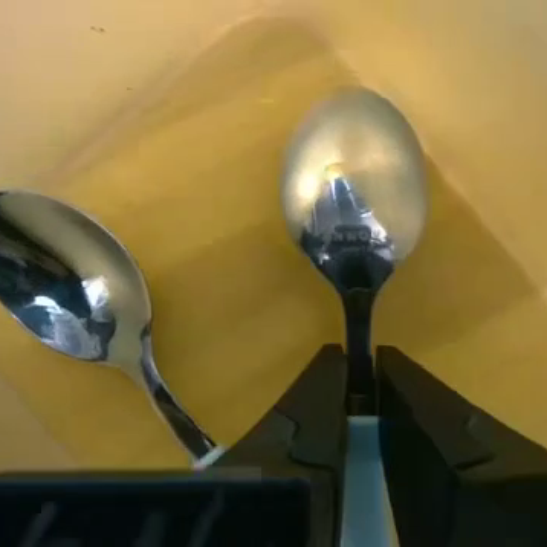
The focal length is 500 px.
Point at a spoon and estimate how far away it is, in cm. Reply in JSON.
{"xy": [60, 272], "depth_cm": 9.8}
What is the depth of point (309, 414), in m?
0.071
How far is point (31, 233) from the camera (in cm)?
9.7
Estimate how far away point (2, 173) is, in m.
0.114
